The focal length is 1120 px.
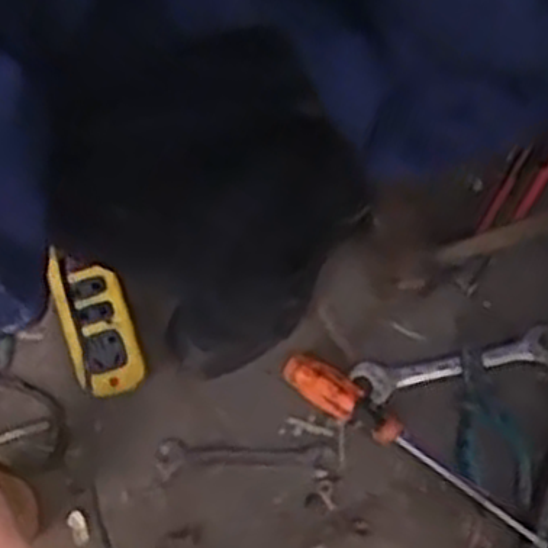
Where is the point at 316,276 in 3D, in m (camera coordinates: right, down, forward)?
(0.037, 0.002, 0.959)

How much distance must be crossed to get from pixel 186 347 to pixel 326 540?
0.202 meters

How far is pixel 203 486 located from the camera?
0.938m

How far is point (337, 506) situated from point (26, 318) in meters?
0.570

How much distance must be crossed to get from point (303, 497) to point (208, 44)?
491mm

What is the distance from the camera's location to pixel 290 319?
3.193 feet

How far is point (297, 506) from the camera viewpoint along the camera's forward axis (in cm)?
92.8

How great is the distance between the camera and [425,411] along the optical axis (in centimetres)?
94.1

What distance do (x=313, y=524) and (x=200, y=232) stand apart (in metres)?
0.273

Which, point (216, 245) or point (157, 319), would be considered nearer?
point (216, 245)

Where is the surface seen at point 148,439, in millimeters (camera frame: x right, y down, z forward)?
(-106, 140, 939)

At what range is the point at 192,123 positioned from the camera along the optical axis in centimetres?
65.5

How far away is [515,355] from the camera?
3.137 ft

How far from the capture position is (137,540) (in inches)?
36.30

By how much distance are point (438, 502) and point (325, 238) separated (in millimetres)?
238

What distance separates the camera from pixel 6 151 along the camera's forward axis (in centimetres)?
40.9

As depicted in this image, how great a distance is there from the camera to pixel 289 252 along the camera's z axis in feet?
2.987

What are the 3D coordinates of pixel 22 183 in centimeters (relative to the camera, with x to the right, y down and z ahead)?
(-9.2, -3.3, 41.6)

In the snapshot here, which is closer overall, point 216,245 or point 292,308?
point 216,245

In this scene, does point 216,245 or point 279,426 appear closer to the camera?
point 216,245

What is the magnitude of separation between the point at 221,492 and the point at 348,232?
243 mm
